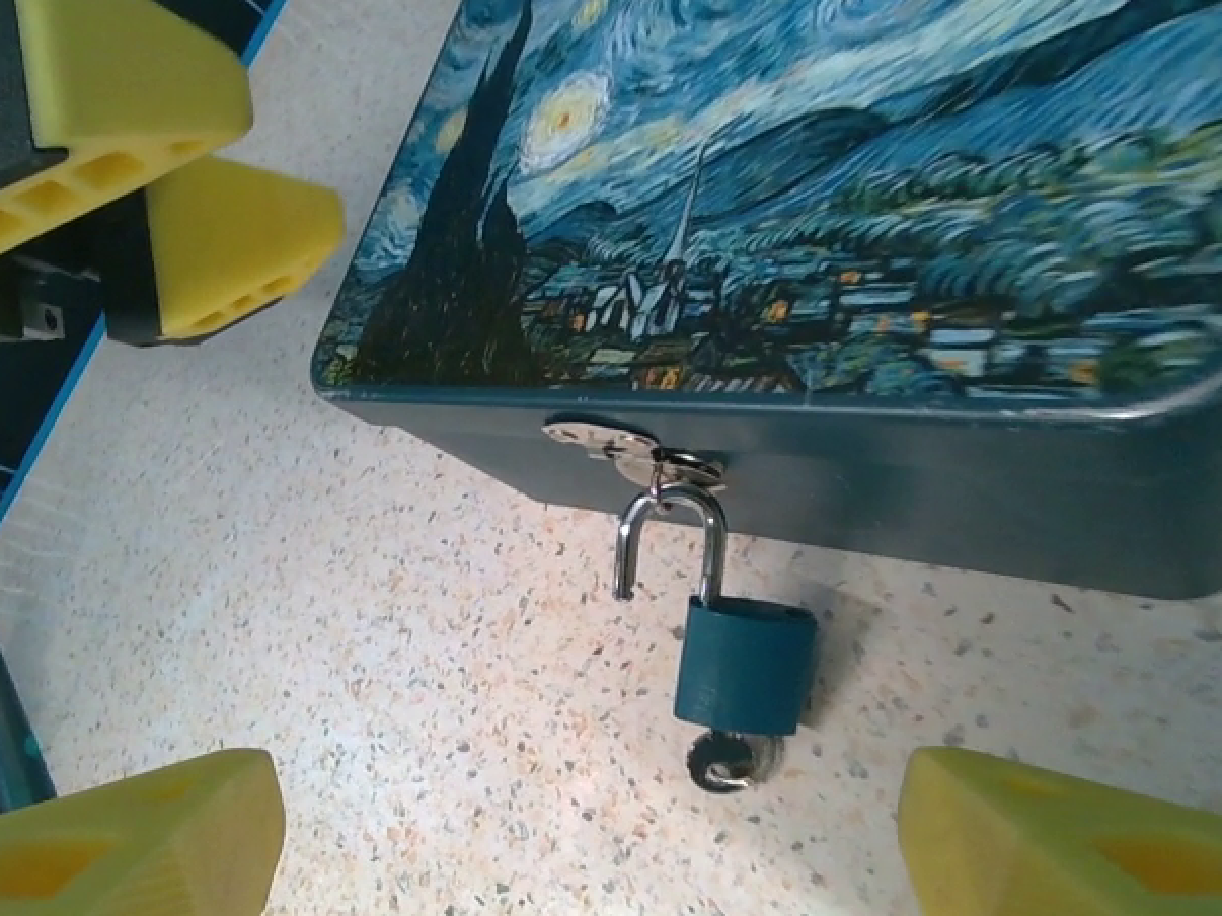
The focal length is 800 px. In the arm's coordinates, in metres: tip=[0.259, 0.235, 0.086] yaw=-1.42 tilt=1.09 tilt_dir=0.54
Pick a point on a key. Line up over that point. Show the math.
Key: at (730, 762)
Where the gripper would land: (836, 837)
Gap right in the picture ≈ -0.016 m
Gap up in the picture ≈ 0.014 m
Picture right, in the arm's axes = (cos(yaw), sin(yaw)) = (cos(-1.42), sin(-1.42)) = (0.150, -0.989)
Picture up, in the arm's axes = (-sin(yaw), cos(yaw)) = (0.989, 0.150)
Move = gap right × picture right + gap up × picture up = -0.016 × (0.150, -0.989) + 0.014 × (0.989, 0.150) = (0.011, 0.018) m
Goal = tip + move = (0.259, 0.235) + (0.011, 0.018) = (0.270, 0.253) m
Distance to move = √(0.011² + 0.018²) = 0.021 m
Lined up to begin with (within 0.02 m)? 0.021 ≥ 0.02, so no
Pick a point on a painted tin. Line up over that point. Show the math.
Painted tin: at (839, 181)
Where the gripper would land: (836, 837)
Gap right in the picture ≈ 0.043 m
Gap up in the picture ≈ 0.073 m
Picture right, in the arm's axes = (cos(yaw), sin(yaw)) = (cos(-1.42), sin(-1.42)) = (0.150, -0.989)
Picture up, in the arm's axes = (-sin(yaw), cos(yaw)) = (0.989, 0.150)
Move = gap right × picture right + gap up × picture up = 0.043 × (0.150, -0.989) + 0.073 × (0.989, 0.150) = (0.079, -0.032) m
Goal = tip + move = (0.259, 0.235) + (0.079, -0.032) = (0.338, 0.203) m
Distance to move = √(0.079² + (-0.032)²) = 0.085 m
Lined up to begin with (within 0.02 m)? 0.085 ≥ 0.02, so no
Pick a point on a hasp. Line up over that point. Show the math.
Hasp: at (602, 438)
Where the gripper would land: (836, 837)
Gap right in the picture ≈ -0.005 m
Gap up in the picture ≈ 0.056 m
Picture right, in the arm's axes = (cos(yaw), sin(yaw)) = (cos(-1.42), sin(-1.42)) = (0.150, -0.989)
Picture up, in the arm's axes = (-sin(yaw), cos(yaw)) = (0.989, 0.150)
Move = gap right × picture right + gap up × picture up = -0.005 × (0.150, -0.989) + 0.056 × (0.989, 0.150) = (0.055, 0.013) m
Goal = tip + move = (0.259, 0.235) + (0.055, 0.013) = (0.314, 0.248) m
Distance to move = √(0.055² + 0.013²) = 0.057 m
Lined up to begin with (within 0.02 m)? 0.057 ≥ 0.02, so no
